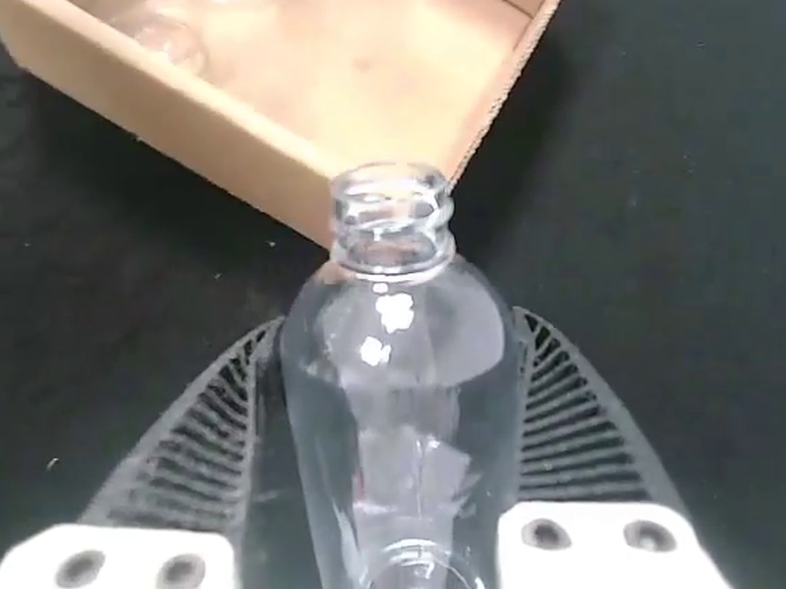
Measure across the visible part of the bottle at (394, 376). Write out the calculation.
True span ≈ 4.3 cm
Opposite edges: (283, 376), (520, 376)
Span in pixels = 520 - 283 = 237 px
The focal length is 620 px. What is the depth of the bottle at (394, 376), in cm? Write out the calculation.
Distance from the camera = focal length × true span / span in pixels = 620 × 4.3 / 237 = 11.2 cm
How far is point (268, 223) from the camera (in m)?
0.22
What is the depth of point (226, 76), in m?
0.24
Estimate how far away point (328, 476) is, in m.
0.11
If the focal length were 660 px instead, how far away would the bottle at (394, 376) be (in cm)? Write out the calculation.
Distance from the camera = focal length × true span / span in pixels = 660 × 4.3 / 237 = 12.0 cm
